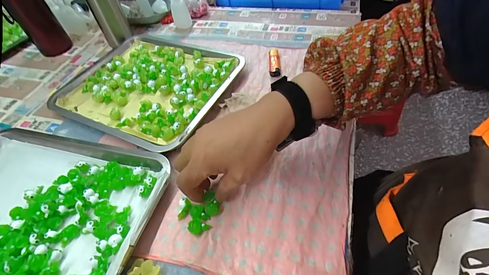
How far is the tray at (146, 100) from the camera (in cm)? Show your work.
Opposite edges: (46, 104), (245, 61)
True size ≈ 38.7 cm
Apparent size = √((245 − 46)² + (104 − 61)²) = 204 px
Focal length ≈ 260 px
Depth = focal length × true size / apparent size = 260 × 38.7 / 204 = 49.3 cm
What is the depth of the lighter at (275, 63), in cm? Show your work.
Opposite edges: (273, 48), (275, 77)
True size ≈ 5.5 cm
Apparent size = √((275 − 273)² + (77 − 48)²) = 29 px
Depth = focal length × true size / apparent size = 260 × 5.5 / 29 = 49.3 cm
